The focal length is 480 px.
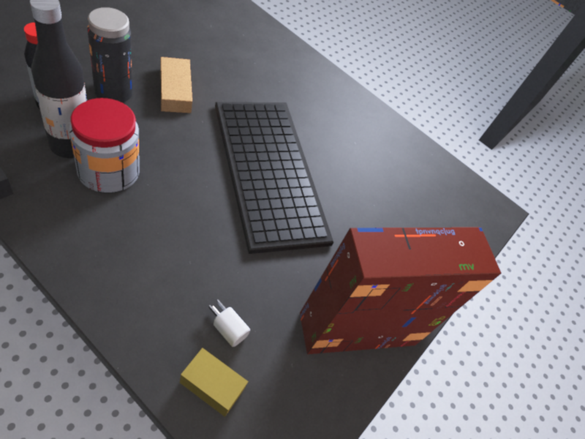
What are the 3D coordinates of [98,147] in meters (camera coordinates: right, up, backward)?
(-0.249, 0.092, -0.622)

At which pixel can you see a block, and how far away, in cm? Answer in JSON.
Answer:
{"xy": [213, 382], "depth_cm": 55.0}

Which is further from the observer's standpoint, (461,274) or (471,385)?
(471,385)

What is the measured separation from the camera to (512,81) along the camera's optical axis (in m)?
2.445

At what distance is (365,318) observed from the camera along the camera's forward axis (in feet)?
1.816

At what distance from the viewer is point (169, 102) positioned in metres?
0.799

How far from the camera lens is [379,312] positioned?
1.783ft

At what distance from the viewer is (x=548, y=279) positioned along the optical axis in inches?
68.21

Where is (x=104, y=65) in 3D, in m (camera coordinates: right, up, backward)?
(-0.283, 0.232, -0.729)

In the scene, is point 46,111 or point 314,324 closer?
point 314,324

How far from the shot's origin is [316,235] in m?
0.721

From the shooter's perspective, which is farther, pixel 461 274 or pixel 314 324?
pixel 314 324

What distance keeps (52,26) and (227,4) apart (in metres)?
0.551

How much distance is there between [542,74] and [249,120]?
1429 mm

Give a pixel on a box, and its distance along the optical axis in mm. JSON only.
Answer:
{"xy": [395, 286], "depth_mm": 491}

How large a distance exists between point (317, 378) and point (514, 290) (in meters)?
1.283

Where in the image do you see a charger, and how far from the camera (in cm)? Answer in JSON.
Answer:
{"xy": [229, 325], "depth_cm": 59.7}

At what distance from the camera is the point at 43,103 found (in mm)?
636

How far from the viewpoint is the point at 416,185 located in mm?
857

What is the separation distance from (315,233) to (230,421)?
0.947ft

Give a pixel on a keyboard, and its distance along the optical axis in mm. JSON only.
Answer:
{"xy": [271, 178], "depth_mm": 765}
